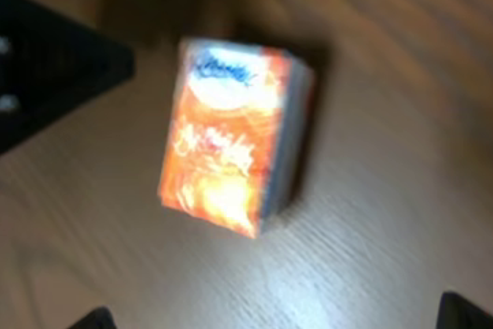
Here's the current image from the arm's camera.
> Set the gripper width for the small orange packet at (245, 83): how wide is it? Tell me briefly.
The true width of the small orange packet at (245, 83) is 55 millimeters.
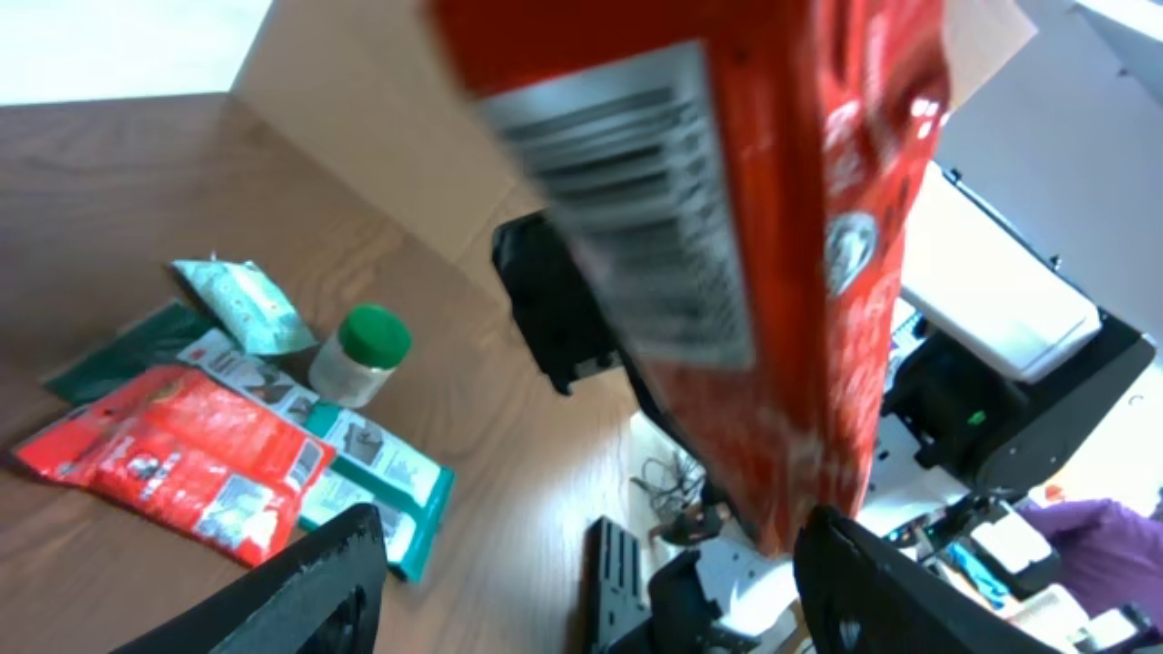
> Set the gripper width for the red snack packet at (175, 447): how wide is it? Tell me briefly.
The true width of the red snack packet at (175, 447) is 101 millimeters.
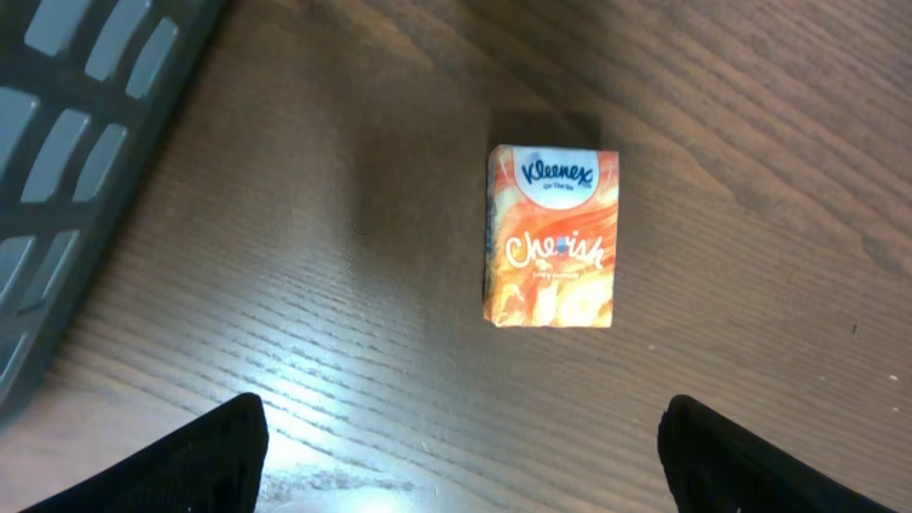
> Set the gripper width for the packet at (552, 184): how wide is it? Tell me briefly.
The true width of the packet at (552, 184) is 54 millimeters.
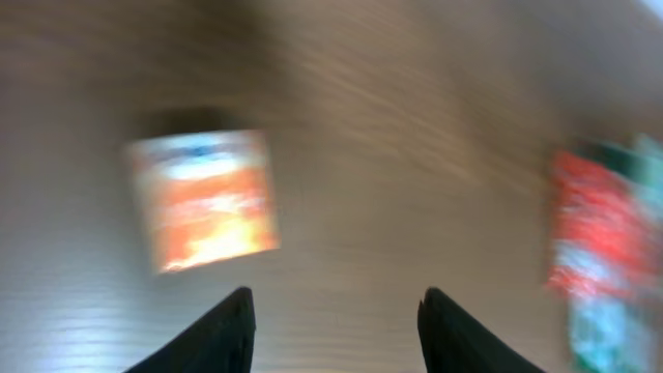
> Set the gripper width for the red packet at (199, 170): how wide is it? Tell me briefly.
The true width of the red packet at (199, 170) is 80 millimeters.
